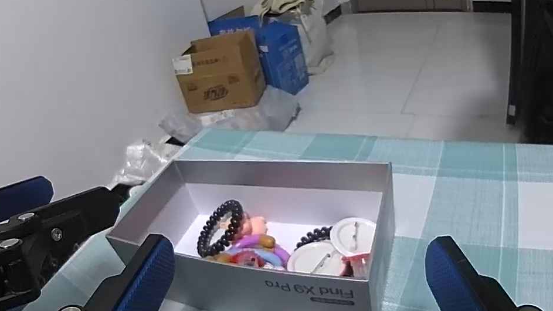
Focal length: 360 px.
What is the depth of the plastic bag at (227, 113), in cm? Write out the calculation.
Real size ≈ 49.1 cm
Endpoints: (161, 122), (297, 105)
Apparent size = √((297 - 161)² + (122 - 105)²) = 137 px
Depth = focal length × real size / apparent size = 360 × 49.1 / 137 = 129.0 cm
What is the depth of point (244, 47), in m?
1.151
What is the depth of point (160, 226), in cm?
27.2
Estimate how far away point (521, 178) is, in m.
0.267
